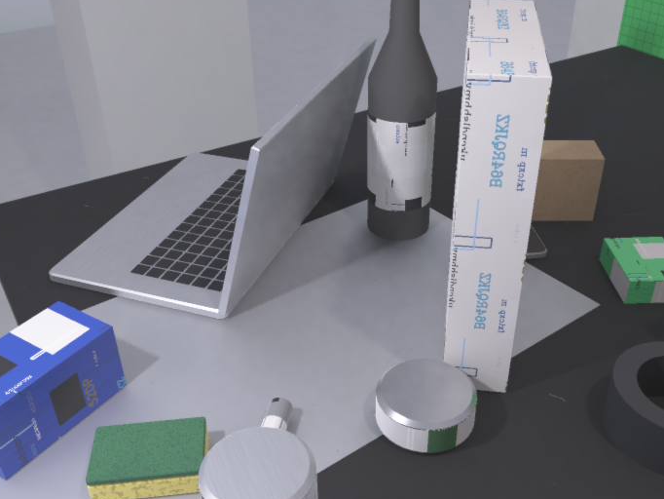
Depth to the laptop at (202, 206), please. No need to be exact.
Answer:
around 37 inches
Depth to the can at (261, 496), please. No need to be exact.
Answer:
around 18 inches
Depth to the point at (624, 241), please. No need to be exact.
Answer:
around 32 inches
